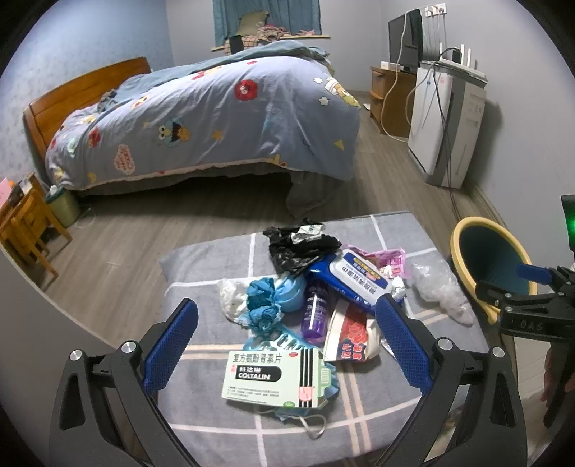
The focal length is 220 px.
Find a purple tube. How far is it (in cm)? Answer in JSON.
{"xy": [314, 325], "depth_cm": 27.9}
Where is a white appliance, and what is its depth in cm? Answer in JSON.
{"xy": [438, 149], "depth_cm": 79.3}
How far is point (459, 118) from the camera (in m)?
0.642
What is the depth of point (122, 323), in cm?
52.7
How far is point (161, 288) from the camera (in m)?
0.623
